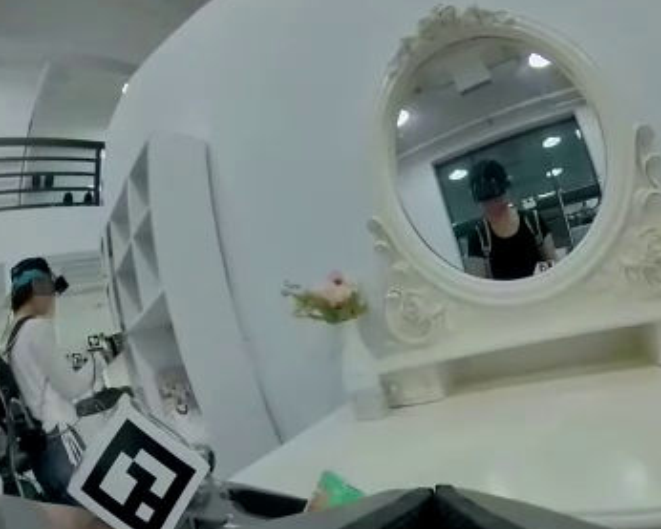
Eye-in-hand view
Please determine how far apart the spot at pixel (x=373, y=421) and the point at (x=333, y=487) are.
~12.1 inches

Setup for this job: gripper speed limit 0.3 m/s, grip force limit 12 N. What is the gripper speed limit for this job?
0.3 m/s

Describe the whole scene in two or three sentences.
A white vanity with an ornate framed mirror stands against a white wall, with a vase of flowers on it and a tall shelf unit to its left. A person wearing headgear and a black top is reflected in the mirror. Another person in a light top and headgear stands at the left, near a black and white square marker.

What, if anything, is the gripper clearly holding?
Nothing that can be clearly seen

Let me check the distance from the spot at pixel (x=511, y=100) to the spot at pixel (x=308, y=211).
~22.5 inches

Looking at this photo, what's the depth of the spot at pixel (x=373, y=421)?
~19.0 inches

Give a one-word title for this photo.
Vanity

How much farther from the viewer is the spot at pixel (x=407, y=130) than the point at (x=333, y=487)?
~18.1 inches

